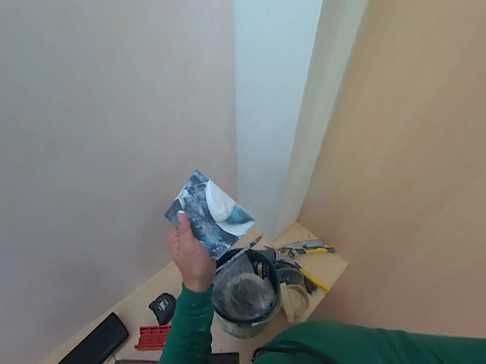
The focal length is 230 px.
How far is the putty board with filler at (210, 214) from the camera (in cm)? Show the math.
Endpoints: (180, 191), (238, 240)
Actual size ≈ 13.4 cm
Apparent size = √((238 − 180)² + (240 − 191)²) = 76 px
Depth = focal length × actual size / apparent size = 230 × 13.4 / 76 = 40.6 cm
